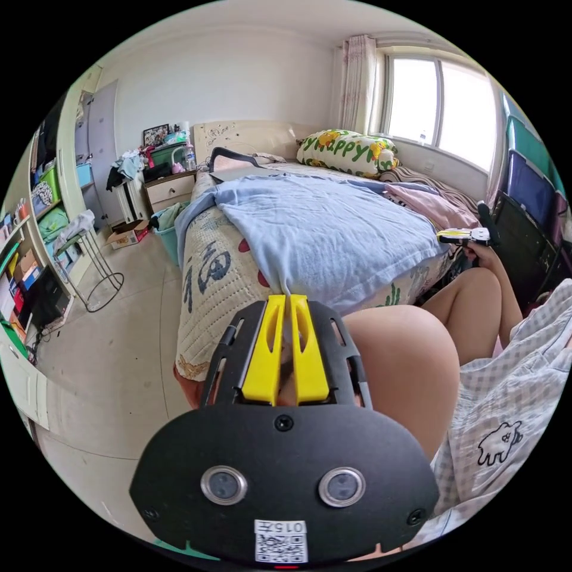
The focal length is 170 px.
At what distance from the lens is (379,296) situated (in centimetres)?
28.5

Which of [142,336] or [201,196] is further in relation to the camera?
[142,336]

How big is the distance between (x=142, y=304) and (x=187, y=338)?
3.227 feet

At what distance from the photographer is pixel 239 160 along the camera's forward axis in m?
1.49

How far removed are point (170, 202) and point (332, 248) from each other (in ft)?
6.89

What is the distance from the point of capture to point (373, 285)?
0.770 feet

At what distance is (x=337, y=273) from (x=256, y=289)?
10.8 cm

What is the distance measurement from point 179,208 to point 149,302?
679 millimetres

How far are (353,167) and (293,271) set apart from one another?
1947 millimetres

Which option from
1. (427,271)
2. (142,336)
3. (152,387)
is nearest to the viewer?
(427,271)

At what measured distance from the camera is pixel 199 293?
218 millimetres

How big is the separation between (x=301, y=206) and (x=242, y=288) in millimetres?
276

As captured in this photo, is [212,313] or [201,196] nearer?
[212,313]

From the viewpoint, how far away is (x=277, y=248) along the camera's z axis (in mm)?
218

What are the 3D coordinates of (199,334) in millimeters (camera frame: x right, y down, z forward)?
(-123, 60, 210)

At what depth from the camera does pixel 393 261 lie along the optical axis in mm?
249

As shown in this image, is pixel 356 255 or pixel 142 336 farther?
pixel 142 336

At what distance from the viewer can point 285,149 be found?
6.623 feet

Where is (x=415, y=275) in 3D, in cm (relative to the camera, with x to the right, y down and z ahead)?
(32.6, -4.1, 35.4)

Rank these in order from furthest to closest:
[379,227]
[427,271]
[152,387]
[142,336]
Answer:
[142,336]
[152,387]
[427,271]
[379,227]

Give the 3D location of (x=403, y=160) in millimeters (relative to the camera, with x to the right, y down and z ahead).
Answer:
(1403, -1592, 1361)

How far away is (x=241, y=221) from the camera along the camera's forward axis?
28.3 cm

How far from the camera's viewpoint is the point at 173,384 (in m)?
0.56
